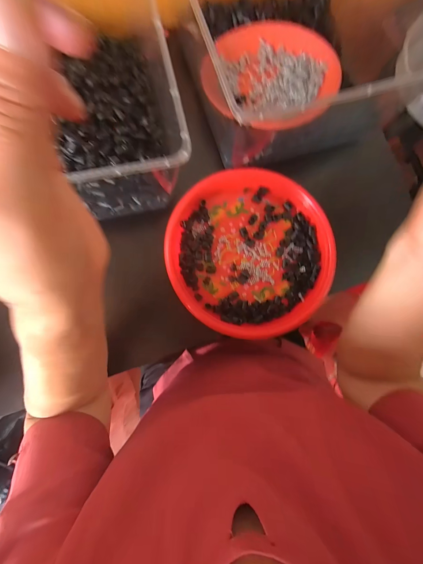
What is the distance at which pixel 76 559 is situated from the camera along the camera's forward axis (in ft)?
0.53

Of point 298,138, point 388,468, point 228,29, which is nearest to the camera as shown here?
point 388,468

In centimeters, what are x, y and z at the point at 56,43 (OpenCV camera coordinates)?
(-5.3, -8.2, 8.4)

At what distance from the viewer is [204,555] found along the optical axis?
155 mm

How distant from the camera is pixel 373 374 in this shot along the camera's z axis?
0.865 ft

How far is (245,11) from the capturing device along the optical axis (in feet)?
1.24

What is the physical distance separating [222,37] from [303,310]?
0.44 meters

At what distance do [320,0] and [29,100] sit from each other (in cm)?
57.7

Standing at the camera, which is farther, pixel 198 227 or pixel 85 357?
pixel 198 227

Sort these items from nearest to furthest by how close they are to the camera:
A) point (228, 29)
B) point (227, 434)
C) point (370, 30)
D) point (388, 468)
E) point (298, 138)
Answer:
1. point (388, 468)
2. point (227, 434)
3. point (298, 138)
4. point (228, 29)
5. point (370, 30)

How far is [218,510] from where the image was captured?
17.2cm

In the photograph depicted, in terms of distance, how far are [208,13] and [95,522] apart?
625 millimetres

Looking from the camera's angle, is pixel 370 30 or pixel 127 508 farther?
pixel 370 30

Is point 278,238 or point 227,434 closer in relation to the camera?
point 227,434

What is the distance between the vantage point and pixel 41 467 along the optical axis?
0.673 ft

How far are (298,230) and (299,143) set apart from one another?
0.12 m

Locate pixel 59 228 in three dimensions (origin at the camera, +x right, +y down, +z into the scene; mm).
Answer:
(-57, -20, 92)

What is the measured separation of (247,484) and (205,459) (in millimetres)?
44

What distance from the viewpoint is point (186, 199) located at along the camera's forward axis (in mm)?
344

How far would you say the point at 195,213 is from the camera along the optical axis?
0.36m

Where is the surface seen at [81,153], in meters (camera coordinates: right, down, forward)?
(-0.155, -0.154, 0.289)

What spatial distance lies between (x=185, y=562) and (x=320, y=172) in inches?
21.14

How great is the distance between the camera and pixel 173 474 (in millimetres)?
207
